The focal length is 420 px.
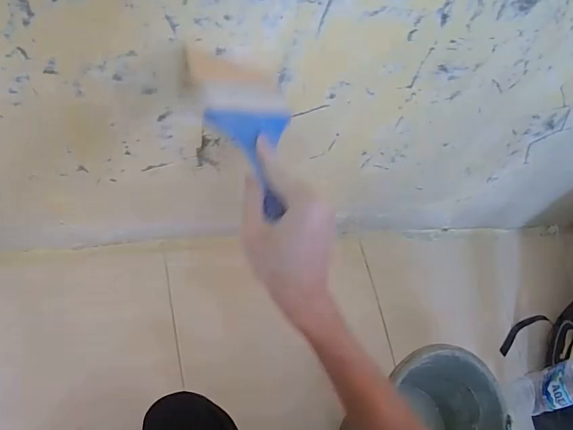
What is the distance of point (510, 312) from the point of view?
3.135 ft

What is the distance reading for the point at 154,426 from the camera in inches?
16.76

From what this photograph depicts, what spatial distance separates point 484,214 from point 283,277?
809 mm

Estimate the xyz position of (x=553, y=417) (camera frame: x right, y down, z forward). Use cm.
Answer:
(64.7, 43.5, 74.0)

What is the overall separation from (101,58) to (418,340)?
747 millimetres

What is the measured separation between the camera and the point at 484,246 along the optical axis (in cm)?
101.0

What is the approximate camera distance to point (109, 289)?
0.65 metres

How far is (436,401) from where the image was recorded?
68.6 cm

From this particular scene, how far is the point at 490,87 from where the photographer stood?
0.55 m

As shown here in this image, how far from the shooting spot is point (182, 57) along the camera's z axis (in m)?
0.39

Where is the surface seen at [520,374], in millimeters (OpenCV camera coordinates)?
(588, 361, 848)

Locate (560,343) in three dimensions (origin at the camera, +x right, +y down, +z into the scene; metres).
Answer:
(0.679, 0.281, 0.815)

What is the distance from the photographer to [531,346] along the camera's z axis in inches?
35.67

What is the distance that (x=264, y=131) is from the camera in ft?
1.23
